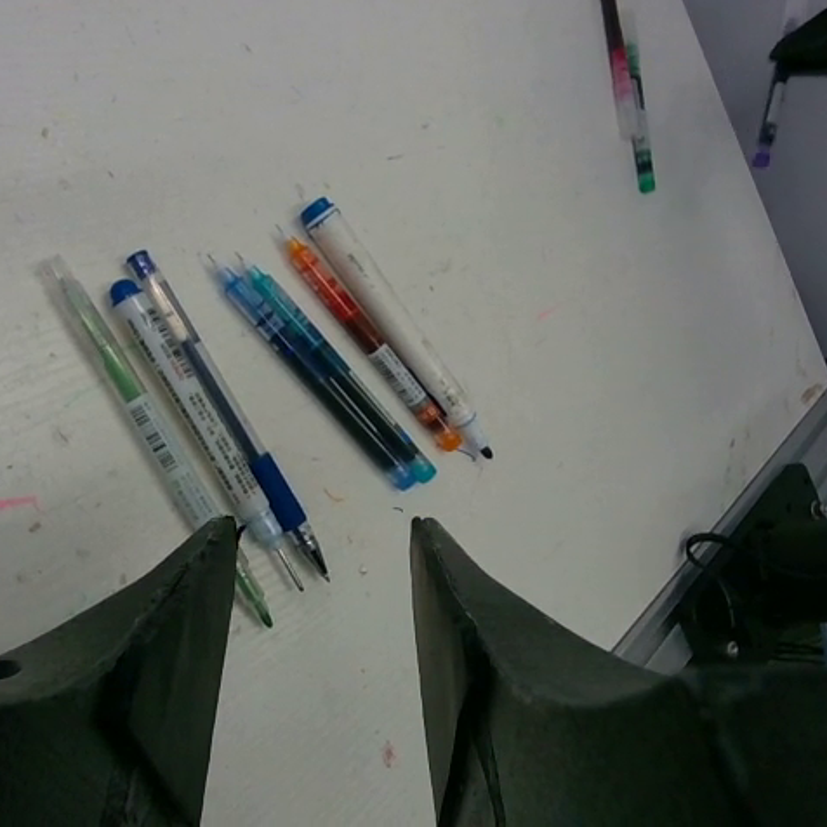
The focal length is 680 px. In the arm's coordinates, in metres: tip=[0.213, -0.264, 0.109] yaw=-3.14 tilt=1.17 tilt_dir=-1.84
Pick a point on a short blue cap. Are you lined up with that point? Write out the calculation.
Short blue cap: at (318, 209)
Going straight down, the gripper lands at: (179, 548)
Offset right in the image ≈ 0.044 m
Offset up in the image ≈ 0.138 m
Image right, in the arm's axes = (cos(yaw), sin(yaw)) = (cos(-3.14), sin(-3.14)) = (-1.000, -0.002)
Image up, in the arm's axes = (-sin(yaw), cos(yaw)) = (0.002, -1.000)
Move = offset right × image right + offset up × image up = 0.044 × (-1.000, -0.002) + 0.138 × (0.002, -1.000) = (-0.044, -0.138) m
Target = tip + move = (0.213, -0.264) + (-0.044, -0.138) = (0.169, -0.402) m
Length of the move = √((-0.044)² + (-0.138)²) = 0.145 m
Lined up (within 0.02 m)? 0.145 ≥ 0.02, so no
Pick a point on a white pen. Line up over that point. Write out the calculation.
White pen: at (134, 306)
Going straight down, the gripper lands at: (179, 548)
Offset right in the image ≈ -0.025 m
Offset up in the image ≈ 0.078 m
Image right, in the arm's axes = (cos(yaw), sin(yaw)) = (cos(-3.14), sin(-3.14)) = (-1.000, -0.002)
Image up, in the arm's axes = (-sin(yaw), cos(yaw)) = (0.002, -1.000)
Move = offset right × image right + offset up × image up = -0.025 × (-1.000, -0.002) + 0.078 × (0.002, -1.000) = (0.025, -0.078) m
Target = tip + move = (0.213, -0.264) + (0.025, -0.078) = (0.238, -0.342) m
Length of the move = √(0.025² + (-0.078)²) = 0.082 m
Lined up to begin with (within 0.02 m)? 0.082 ≥ 0.02, so no
